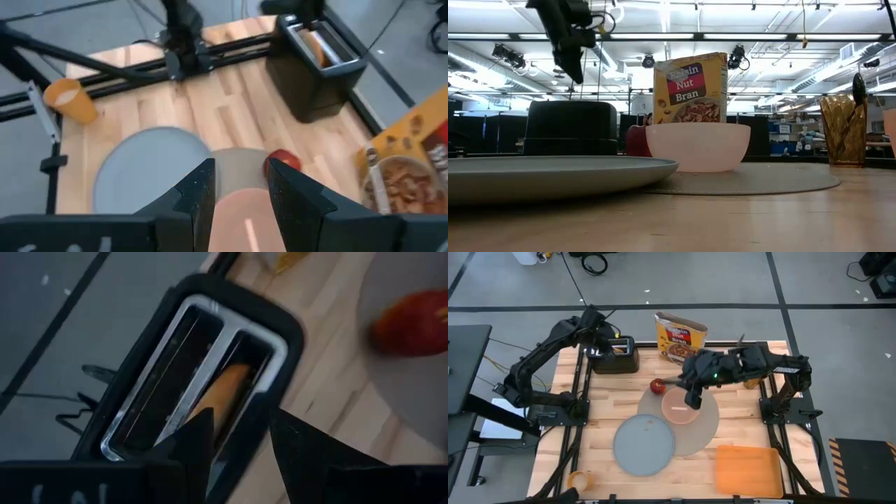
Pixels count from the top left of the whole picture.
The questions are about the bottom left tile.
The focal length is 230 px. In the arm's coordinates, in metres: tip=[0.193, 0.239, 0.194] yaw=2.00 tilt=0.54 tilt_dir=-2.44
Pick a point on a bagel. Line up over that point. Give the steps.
Bagel: at (224, 391)
Where the gripper would land: (251, 419)
Offset right in the picture ≈ -0.019 m
Offset up in the picture ≈ 0.019 m
Picture right, in the arm's axes = (cos(yaw), sin(yaw)) = (cos(2.00), sin(2.00)) = (-0.416, 0.909)
Picture up, in the arm's axes = (-sin(yaw), cos(yaw)) = (-0.909, -0.416)
Move = offset right * picture right + offset up * picture up = -0.019 * (-0.416, 0.909) + 0.019 * (-0.909, -0.416) = (-0.009, -0.025) m
Goal = tip + move = (0.193, 0.239) + (-0.009, -0.025) = (0.184, 0.214) m
Distance to move = sqrt((-0.009)^2 + (-0.025)^2) = 0.027 m
Lined up already (within 0.02 m)? 0.027 >= 0.02, so no
